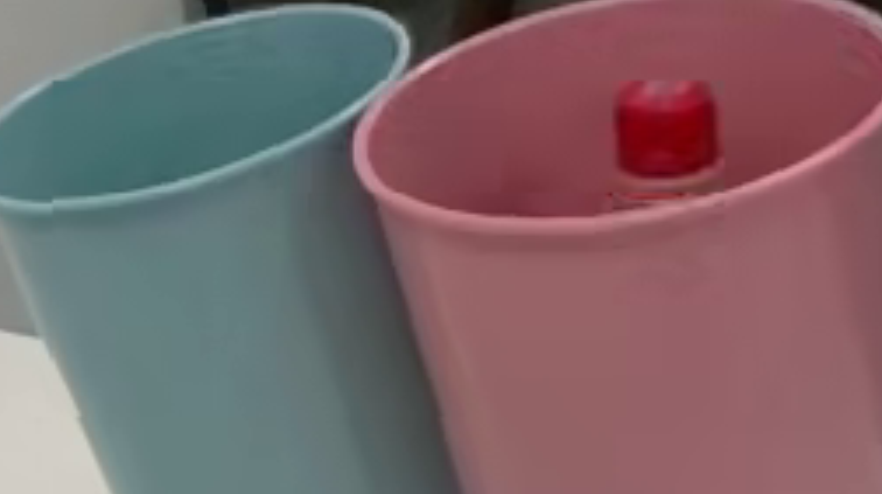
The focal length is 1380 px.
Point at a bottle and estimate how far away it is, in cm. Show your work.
Location: (656, 141)
Edges: (617, 145), (715, 145)
Apparent span = 715 - 617 = 98 px
True span ≈ 2.9 cm
Distance = focal length × true span / apparent span = 1380 × 2.9 / 98 = 40.8 cm
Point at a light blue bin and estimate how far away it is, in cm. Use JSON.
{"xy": [208, 268], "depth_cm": 43.2}
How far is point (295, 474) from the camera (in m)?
0.474
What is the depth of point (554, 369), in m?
0.369
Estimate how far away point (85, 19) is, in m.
1.914
